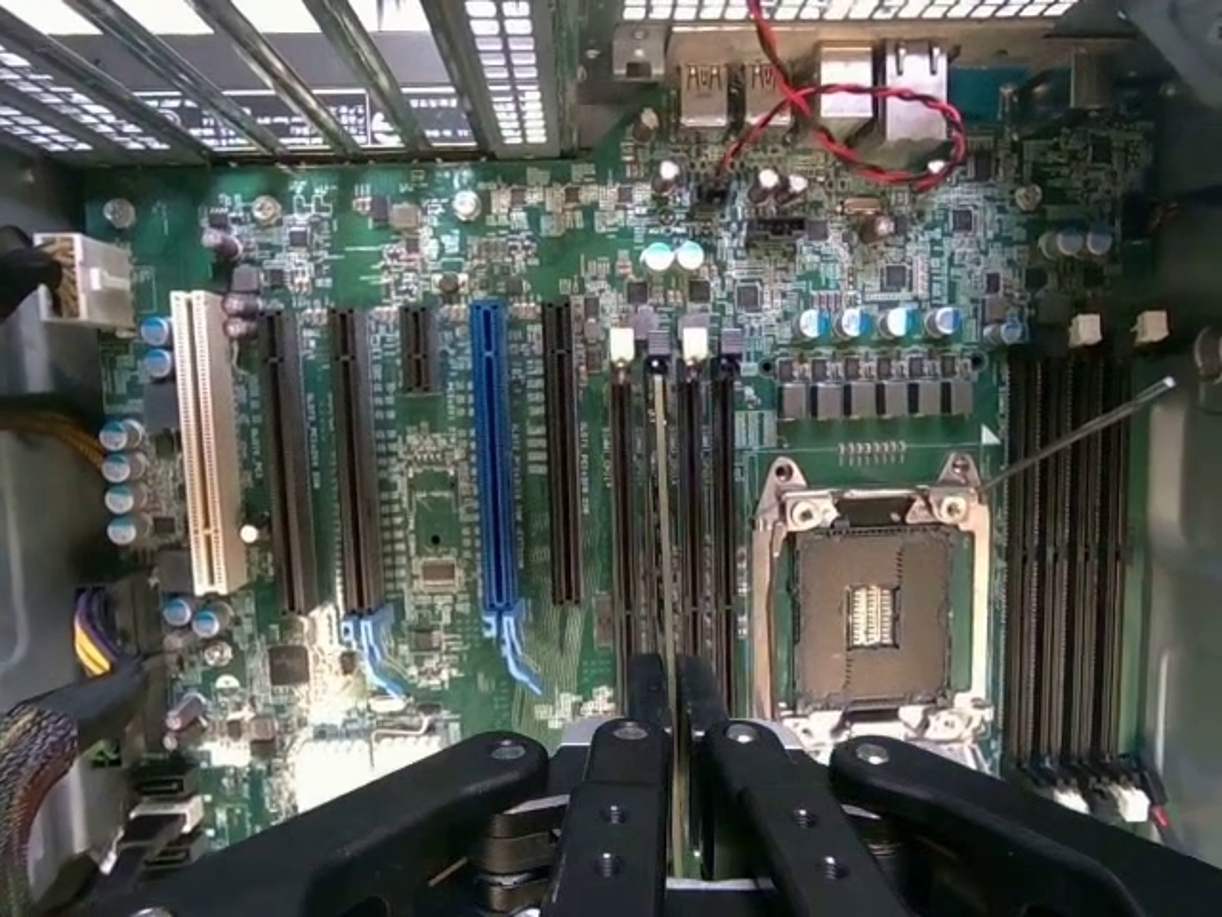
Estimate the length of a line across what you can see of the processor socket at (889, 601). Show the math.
Physical span ~ 7.8 cm
Opposite edges: (750, 604), (987, 599)
Span in the image = sqrt((987 - 750)**2 + (604 - 599)**2) = 237 px
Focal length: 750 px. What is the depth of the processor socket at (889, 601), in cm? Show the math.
Depth = focal length * physical span / span in the image = 750 * 7.8 / 237 = 24.7 cm
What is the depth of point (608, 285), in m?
0.23
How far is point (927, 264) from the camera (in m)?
0.23
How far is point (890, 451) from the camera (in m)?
0.24
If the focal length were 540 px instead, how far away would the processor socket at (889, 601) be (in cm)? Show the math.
Depth = focal length * physical span / span in the image = 540 * 7.8 / 237 = 17.8 cm
